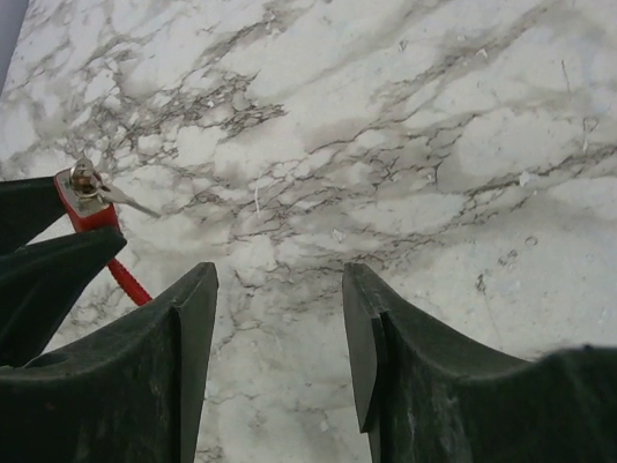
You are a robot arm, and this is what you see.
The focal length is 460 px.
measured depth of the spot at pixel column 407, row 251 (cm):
28.8
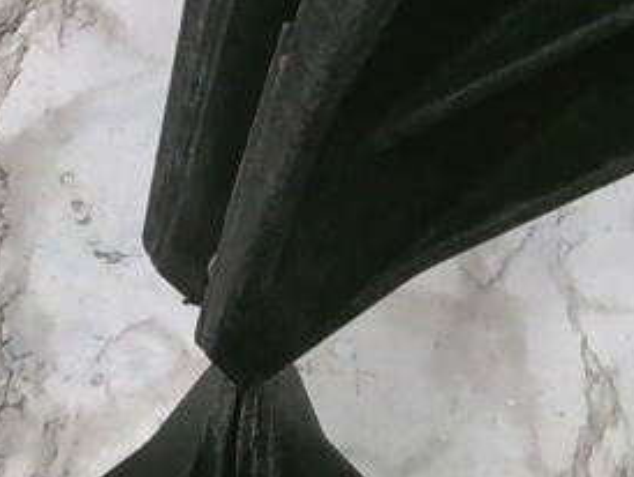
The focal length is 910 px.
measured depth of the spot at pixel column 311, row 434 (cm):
10.8
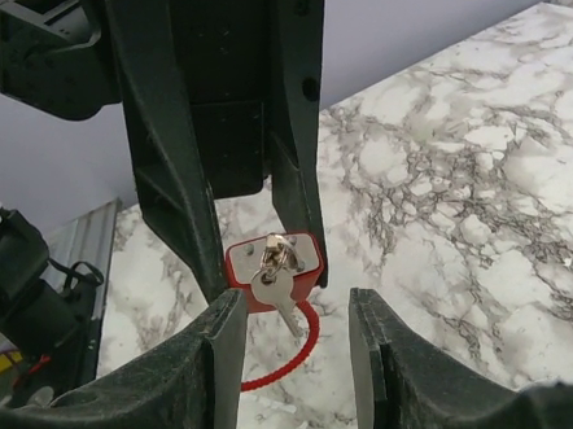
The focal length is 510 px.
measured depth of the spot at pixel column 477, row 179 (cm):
47.4
